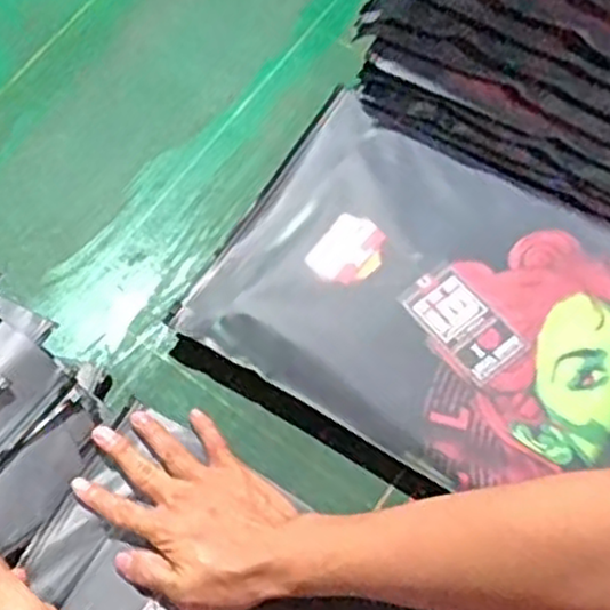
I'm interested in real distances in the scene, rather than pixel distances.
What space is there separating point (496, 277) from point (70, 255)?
34.5cm

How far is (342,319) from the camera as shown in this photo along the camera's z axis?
63.3 centimetres

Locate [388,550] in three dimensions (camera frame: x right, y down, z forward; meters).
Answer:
(0.050, 0.148, 0.493)

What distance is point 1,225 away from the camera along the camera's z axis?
0.71 m

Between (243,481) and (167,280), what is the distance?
19.1 centimetres

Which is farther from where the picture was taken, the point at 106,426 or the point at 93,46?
the point at 93,46

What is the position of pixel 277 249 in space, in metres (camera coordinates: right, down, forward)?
(-0.024, -0.041, 0.658)

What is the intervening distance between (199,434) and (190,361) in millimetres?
63

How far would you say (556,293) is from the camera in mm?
654

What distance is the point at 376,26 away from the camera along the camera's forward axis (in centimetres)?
67.4

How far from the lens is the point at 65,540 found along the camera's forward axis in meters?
0.56

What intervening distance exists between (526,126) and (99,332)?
0.36 meters

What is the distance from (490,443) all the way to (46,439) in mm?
319

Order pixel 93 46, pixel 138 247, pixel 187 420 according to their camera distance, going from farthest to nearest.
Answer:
pixel 93 46 → pixel 138 247 → pixel 187 420

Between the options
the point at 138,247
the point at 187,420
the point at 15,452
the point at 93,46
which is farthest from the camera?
the point at 93,46

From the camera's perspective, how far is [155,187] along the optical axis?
2.387ft

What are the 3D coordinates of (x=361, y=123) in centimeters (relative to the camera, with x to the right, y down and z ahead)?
(4.2, -14.4, 71.5)

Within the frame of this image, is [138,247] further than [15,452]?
Yes

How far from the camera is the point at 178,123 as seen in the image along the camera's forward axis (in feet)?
2.53

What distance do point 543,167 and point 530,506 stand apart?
12.70 inches

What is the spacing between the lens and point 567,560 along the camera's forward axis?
16.89 inches

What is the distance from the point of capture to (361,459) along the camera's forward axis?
62.8cm

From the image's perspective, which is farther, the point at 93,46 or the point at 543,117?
the point at 93,46
